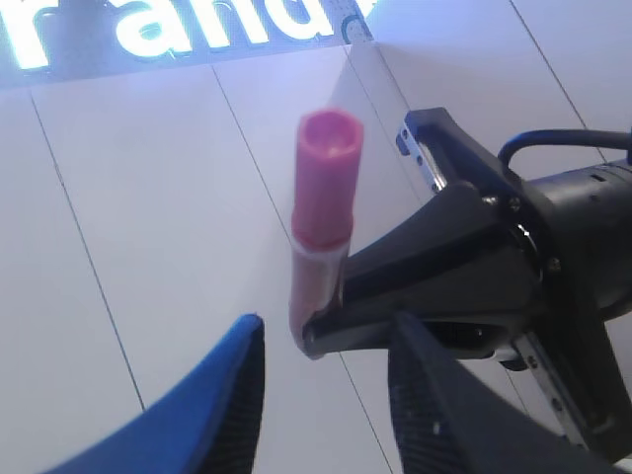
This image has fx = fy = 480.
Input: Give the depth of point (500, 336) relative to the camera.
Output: 6.9 inches
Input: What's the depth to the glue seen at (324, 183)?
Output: 3.3 inches
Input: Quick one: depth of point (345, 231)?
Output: 4.0 inches
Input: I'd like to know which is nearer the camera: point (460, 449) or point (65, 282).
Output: Point (460, 449)
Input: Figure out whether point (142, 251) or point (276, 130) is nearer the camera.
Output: Point (142, 251)
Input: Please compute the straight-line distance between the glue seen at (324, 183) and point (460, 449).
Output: 1.8 inches
